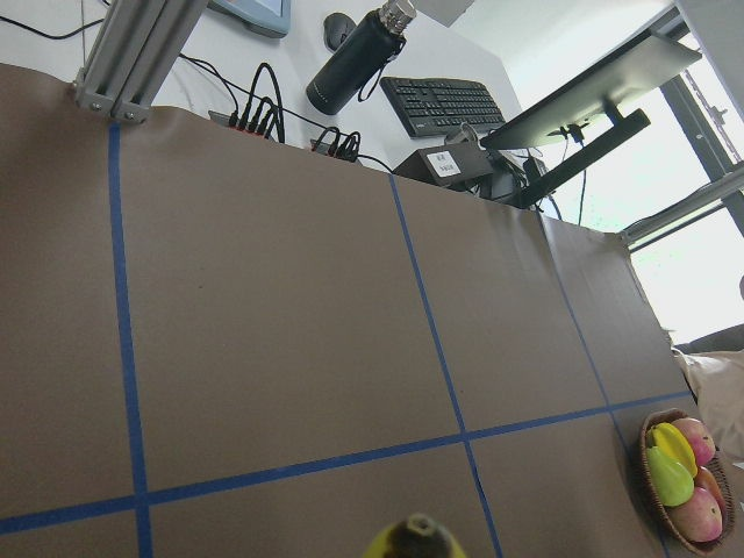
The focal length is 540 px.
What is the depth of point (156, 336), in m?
0.48
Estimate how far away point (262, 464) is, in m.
0.49
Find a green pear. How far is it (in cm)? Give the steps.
Position in the image: (670, 477)
Endpoints: (653, 482), (684, 466)
Apparent size = √((684 − 653)² + (482 − 466)²) = 35 px
Real size ≈ 5.5 cm
Depth = focal length × real size / apparent size = 540 × 5.5 / 35 = 84.9 cm
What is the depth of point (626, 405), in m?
0.98
